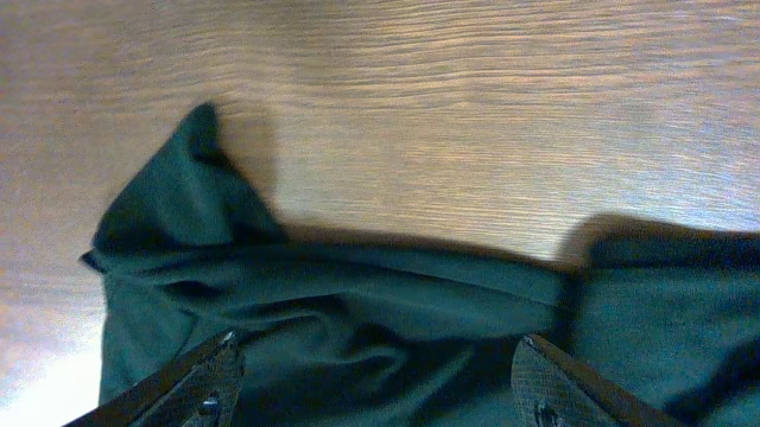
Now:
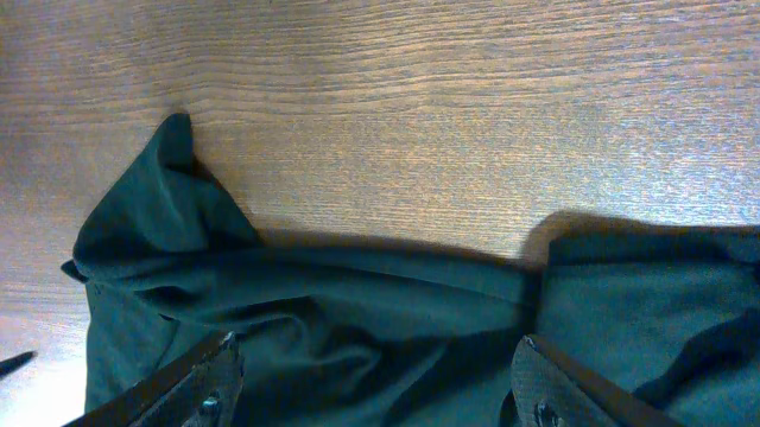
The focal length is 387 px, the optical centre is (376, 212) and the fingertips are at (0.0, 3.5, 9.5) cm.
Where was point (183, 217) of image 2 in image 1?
[207, 210]
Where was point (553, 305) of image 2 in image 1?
[591, 309]
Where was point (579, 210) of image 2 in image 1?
[620, 213]
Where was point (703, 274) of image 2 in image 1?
[749, 281]
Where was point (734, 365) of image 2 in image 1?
out of view
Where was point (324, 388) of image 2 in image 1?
[348, 388]
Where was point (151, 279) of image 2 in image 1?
[172, 273]
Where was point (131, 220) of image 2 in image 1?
[152, 211]
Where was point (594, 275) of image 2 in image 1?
[634, 280]
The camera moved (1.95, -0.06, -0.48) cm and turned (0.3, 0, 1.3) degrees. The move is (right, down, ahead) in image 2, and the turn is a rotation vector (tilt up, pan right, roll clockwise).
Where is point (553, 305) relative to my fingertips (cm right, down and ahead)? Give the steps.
Match in image 1: (591, 309)
Lens distortion: small
With the camera's turn undone = (591, 309) rotated by (-0.3, 0, -1.3) degrees = (593, 306)
Parallax in x = 593 − 553 = 40 px
Pixels from centre = 593 − 376 = 217 px
Depth = (focal length × move right − pixels from centre × move ahead) / parallax = (387 × 1.95 − 217 × (-0.48)) / 40 = (754.65 − (-104.16)) / 40 = 858.81 / 40 = 21.5 cm
Right of the camera = (x − centre x) × depth / focal length = (553 − 376) × 21.5 / 387 = 9.8 cm
Down from the camera = (y − centre y) × depth / focal length = (305 − 212) × 21.5 / 387 = 5.2 cm
From the fingertips = (right, down, depth) − fingertips = (9.8, 5.2, 21.5) − (0.0, 3.5, 9.5) = (9.8, 1.7, 12.0) cm
Would the fingertips close on that exact spot? no
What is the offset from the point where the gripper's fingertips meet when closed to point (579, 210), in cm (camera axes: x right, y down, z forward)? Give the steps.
Match in image 1: (620, 213)
Lens distortion: small
With the camera's turn undone = (620, 213) rotated by (-0.3, 0, -1.3) degrees = (620, 209)
Parallax in x = 620 − 579 = 41 px
Pixels from centre = 620 − 376 = 244 px
Depth = (focal length × move right − pixels from centre × move ahead) / parallax = (387 × 1.95 − 244 × (-0.48)) / 41 = (754.65 − (-117.12)) / 41 = 871.77 / 41 = 21.3 cm
Right of the camera = (x − centre x) × depth / focal length = (579 − 376) × 21.3 / 387 = 11.2 cm
Down from the camera = (y − centre y) × depth / focal length = (210 − 212) × 21.3 / 387 = -0.1 cm
From the fingertips = (right, down, depth) − fingertips = (11.2, -0.1, 21.3) − (0.0, 3.5, 9.5) = (11.2, -3.6, 11.8) cm
Would the fingertips close on that exact spot? no
